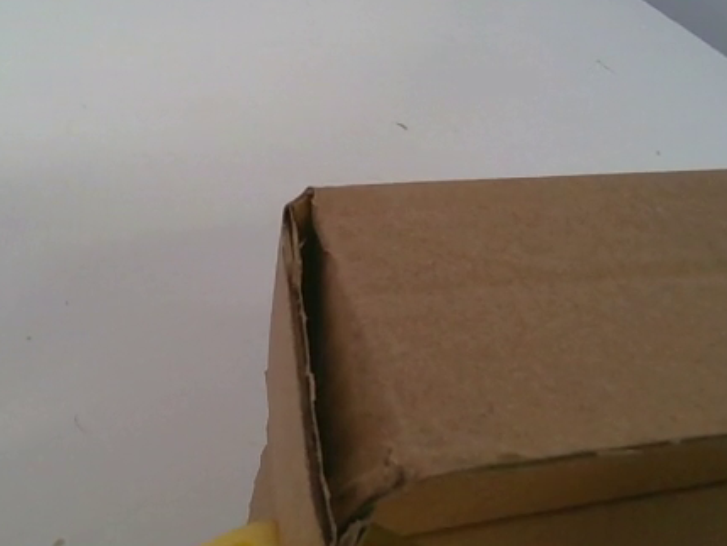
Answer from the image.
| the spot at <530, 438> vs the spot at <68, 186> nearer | the spot at <530, 438> |
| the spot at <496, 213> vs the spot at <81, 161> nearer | the spot at <496, 213> |
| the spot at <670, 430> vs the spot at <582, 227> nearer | the spot at <670, 430> |
